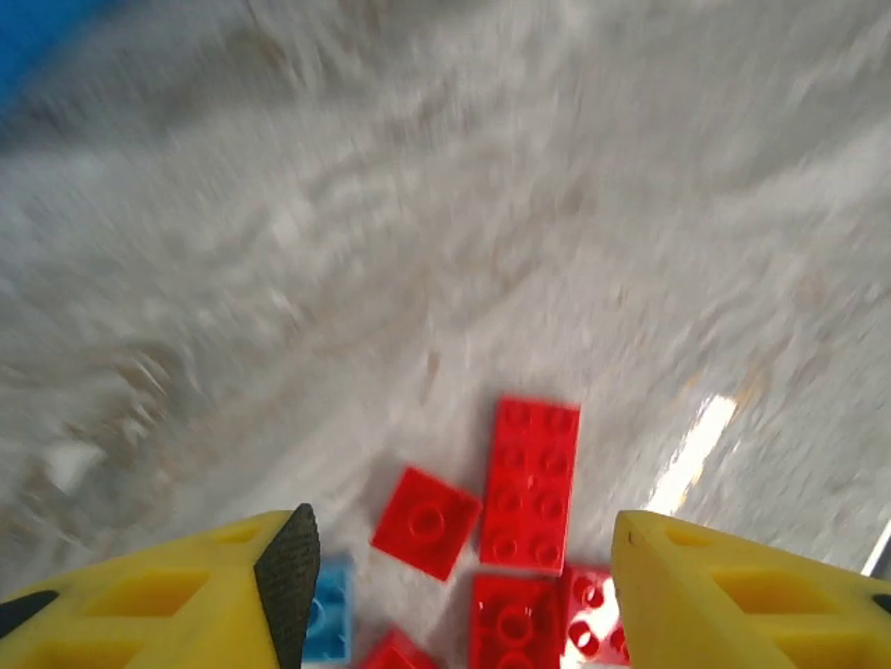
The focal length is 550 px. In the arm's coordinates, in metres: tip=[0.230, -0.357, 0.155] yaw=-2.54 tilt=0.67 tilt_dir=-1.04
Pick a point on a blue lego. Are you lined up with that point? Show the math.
Blue lego: at (330, 613)
Spot straight below the gripper: (444, 498)
Error right in the picture ≈ -0.041 m
Error up in the picture ≈ -0.040 m
Picture right, in the arm's axes = (cos(yaw), sin(yaw)) = (cos(-2.54), sin(-2.54)) = (-0.824, -0.566)
Picture up, in the arm's axes = (-sin(yaw), cos(yaw)) = (0.566, -0.824)
Move = error right · picture right + error up · picture up = -0.041 · (-0.824, -0.566) + (-0.040) · (0.566, -0.824) = (0.011, 0.056) m
Goal = tip + move = (0.230, -0.357) + (0.011, 0.056) = (0.241, -0.301) m
Distance to move = √(0.011² + 0.056²) = 0.057 m
Lined up (within 0.02 m)? 0.057 ≥ 0.02, so no
